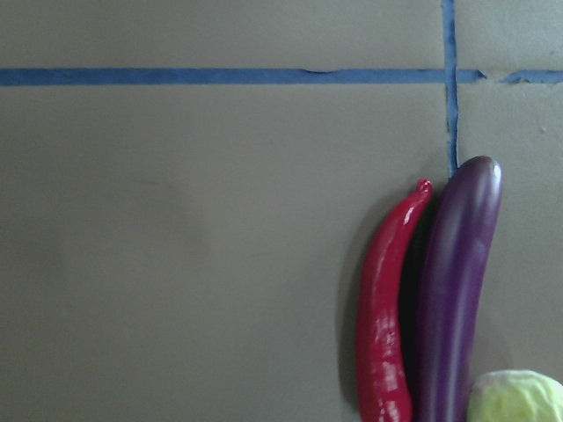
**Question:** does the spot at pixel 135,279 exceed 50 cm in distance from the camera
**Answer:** no

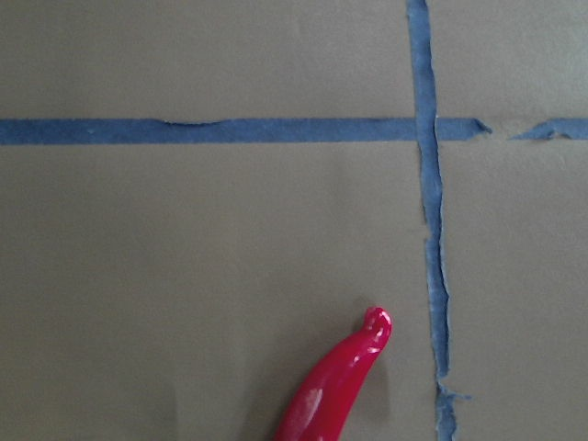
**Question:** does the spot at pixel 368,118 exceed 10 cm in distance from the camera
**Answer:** yes

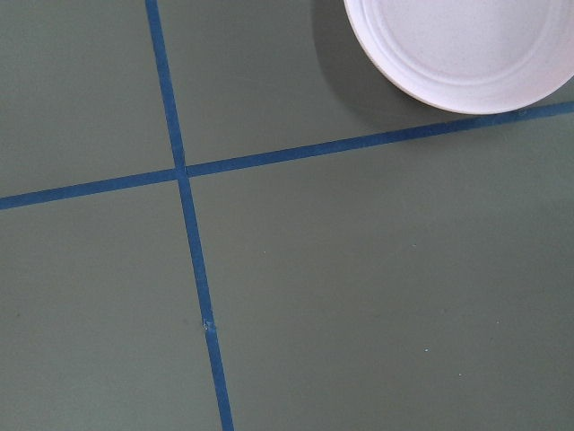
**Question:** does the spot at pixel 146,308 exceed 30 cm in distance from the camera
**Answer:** yes

